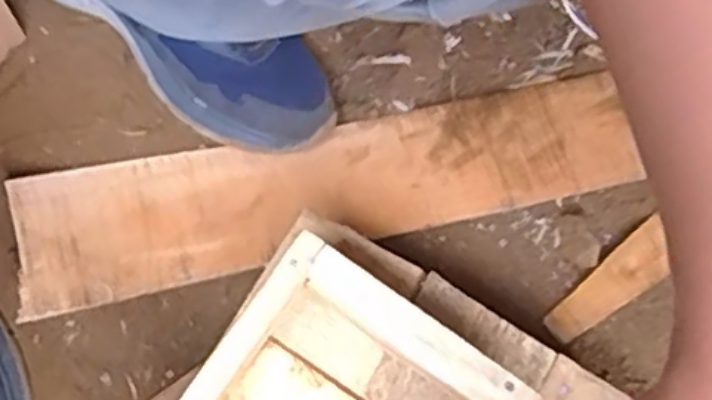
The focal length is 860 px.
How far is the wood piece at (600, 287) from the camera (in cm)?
65.4
